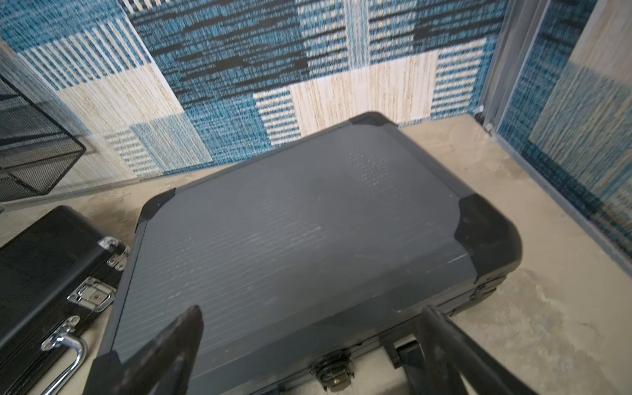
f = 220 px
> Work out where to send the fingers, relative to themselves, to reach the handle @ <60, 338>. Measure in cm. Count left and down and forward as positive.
28.9, 16.1, 9.4
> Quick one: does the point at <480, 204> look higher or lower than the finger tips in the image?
higher
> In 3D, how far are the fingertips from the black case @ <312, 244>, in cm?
8.4
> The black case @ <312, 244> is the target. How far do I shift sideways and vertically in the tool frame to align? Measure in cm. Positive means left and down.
0.1, 2.4
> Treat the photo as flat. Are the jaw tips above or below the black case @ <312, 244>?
below
